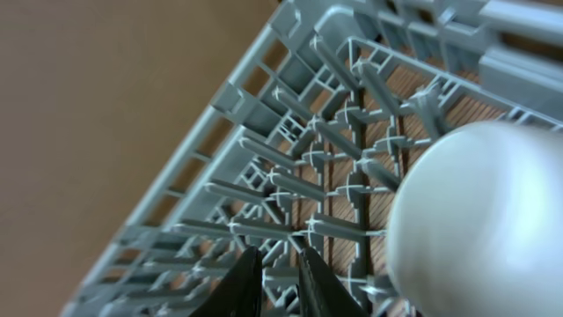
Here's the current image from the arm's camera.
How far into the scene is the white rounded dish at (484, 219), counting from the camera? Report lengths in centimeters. ~13.3 cm
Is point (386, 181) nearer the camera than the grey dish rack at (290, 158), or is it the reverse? point (386, 181)
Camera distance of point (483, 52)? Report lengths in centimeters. ~18.6 cm
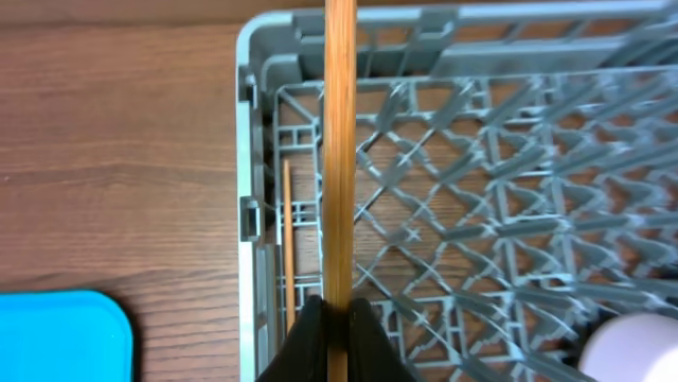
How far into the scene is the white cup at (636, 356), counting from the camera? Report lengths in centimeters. ~23.3 cm
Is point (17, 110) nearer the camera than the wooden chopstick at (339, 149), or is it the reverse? the wooden chopstick at (339, 149)
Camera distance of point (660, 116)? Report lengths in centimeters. ~32.0 cm
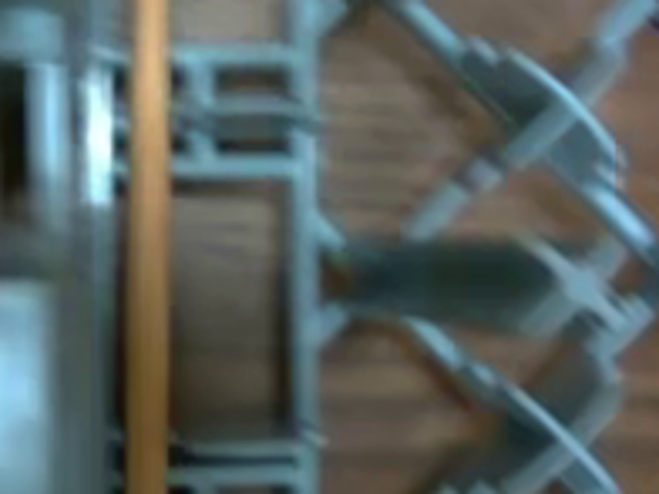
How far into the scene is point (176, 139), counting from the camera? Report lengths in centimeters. ~19.3 cm
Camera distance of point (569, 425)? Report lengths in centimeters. ~21.1 cm
